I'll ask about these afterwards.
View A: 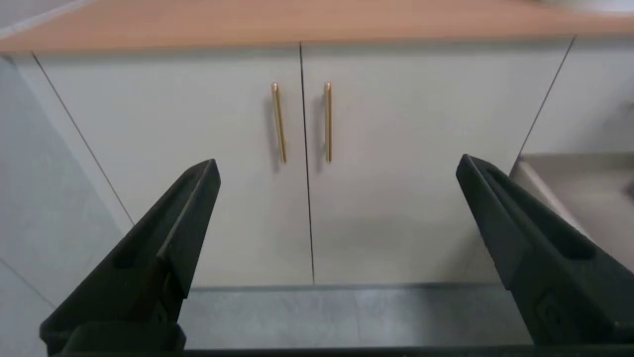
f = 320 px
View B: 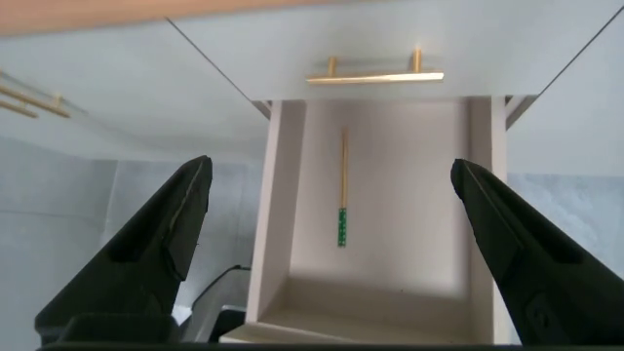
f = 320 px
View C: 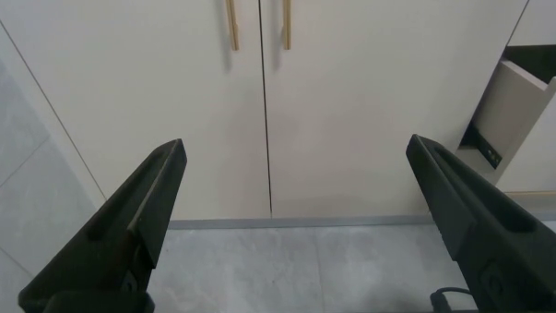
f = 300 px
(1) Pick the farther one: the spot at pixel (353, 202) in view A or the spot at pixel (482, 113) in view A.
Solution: Probably the spot at pixel (353, 202) in view A.
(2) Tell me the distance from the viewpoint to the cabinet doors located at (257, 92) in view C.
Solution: The cabinet doors located at (257, 92) in view C sits about 52.3 cm away.
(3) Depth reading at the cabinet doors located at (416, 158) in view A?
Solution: The cabinet doors located at (416, 158) in view A sits about 59.2 cm away.
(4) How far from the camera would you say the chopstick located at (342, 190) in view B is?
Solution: Approximately 60.5 cm.
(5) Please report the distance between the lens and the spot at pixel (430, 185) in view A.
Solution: The spot at pixel (430, 185) in view A sits about 64.0 cm away.
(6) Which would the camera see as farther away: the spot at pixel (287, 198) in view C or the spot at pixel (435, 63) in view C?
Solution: The spot at pixel (287, 198) in view C, by depth.
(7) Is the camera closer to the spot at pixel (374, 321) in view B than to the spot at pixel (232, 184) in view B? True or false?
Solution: true
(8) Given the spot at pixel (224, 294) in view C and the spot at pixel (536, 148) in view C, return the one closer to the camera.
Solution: The nearer one is the spot at pixel (536, 148) in view C.
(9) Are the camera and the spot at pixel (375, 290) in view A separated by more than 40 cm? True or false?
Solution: true
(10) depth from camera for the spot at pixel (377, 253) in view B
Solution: 57.2 cm or so.
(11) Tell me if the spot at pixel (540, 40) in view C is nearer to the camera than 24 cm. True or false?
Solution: false
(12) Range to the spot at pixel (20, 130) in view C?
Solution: It's 49.9 cm away.
